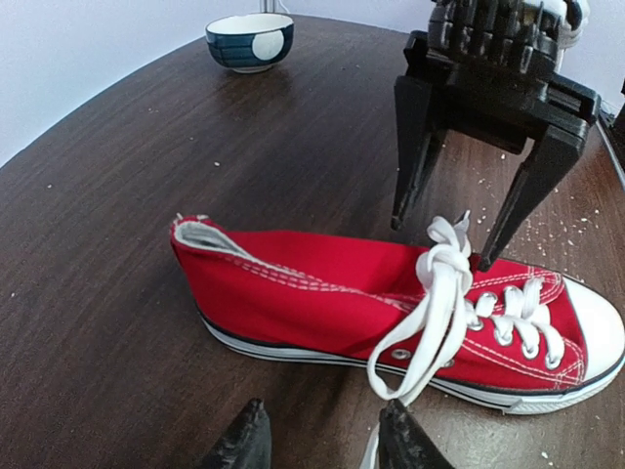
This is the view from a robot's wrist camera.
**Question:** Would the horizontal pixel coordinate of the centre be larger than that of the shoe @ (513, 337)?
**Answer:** no

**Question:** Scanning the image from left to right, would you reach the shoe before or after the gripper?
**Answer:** after

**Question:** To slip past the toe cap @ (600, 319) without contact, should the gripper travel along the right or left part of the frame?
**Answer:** left

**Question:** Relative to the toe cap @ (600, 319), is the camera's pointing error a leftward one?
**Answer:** yes

